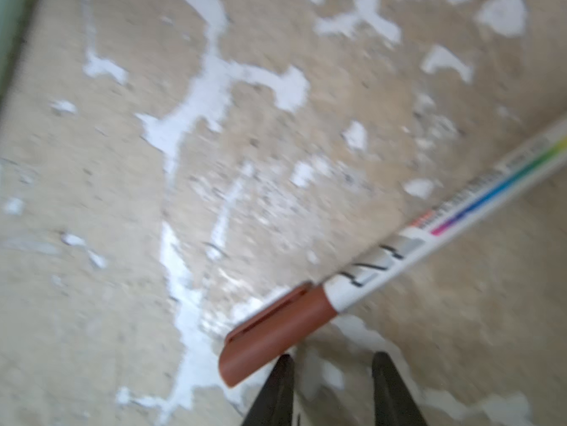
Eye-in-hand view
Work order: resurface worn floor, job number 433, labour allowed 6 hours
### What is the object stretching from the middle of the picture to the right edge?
It is a marker pen with a white barrel and a brown cap.

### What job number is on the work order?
433

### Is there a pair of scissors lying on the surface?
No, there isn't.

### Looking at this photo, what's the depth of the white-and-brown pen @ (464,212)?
Somewhere near 8.1 cm.

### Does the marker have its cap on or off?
Cap on

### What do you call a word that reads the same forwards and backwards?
A word that reads the same in both directions is called a palindrome.

